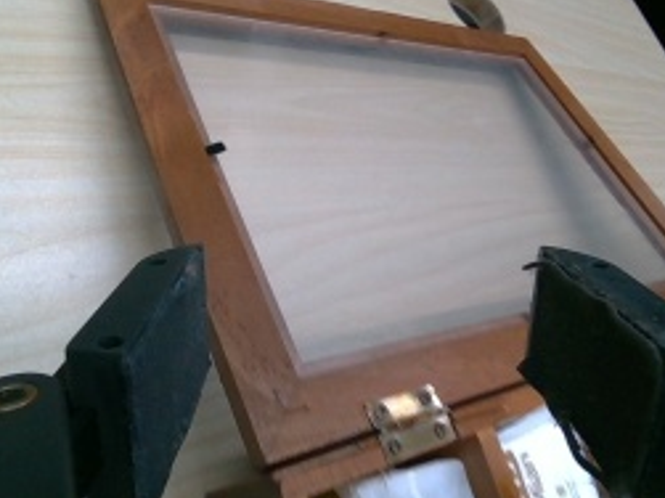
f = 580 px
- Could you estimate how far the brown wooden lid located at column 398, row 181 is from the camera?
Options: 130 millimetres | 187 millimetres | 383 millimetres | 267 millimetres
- 267 millimetres
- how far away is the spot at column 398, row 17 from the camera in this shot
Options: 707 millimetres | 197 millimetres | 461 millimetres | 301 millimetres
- 301 millimetres
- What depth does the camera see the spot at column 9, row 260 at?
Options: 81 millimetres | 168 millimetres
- 168 millimetres
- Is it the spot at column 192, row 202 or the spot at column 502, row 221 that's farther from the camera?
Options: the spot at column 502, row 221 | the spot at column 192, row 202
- the spot at column 502, row 221
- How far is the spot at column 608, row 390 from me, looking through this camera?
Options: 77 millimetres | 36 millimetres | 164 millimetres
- 77 millimetres
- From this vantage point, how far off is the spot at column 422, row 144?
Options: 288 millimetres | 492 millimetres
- 288 millimetres
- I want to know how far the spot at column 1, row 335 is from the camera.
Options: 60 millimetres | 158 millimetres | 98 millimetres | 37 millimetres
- 158 millimetres
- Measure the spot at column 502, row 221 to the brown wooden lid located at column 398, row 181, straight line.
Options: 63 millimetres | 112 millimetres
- 63 millimetres
